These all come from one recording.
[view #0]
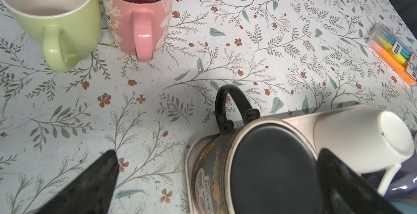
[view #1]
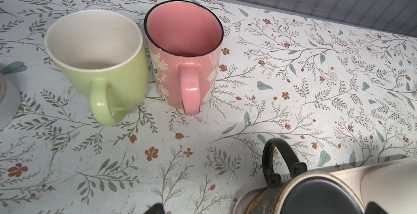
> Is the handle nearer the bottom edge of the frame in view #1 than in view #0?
yes
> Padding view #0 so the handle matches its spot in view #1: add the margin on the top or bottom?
top
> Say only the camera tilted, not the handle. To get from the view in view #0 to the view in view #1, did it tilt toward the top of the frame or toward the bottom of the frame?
toward the top of the frame
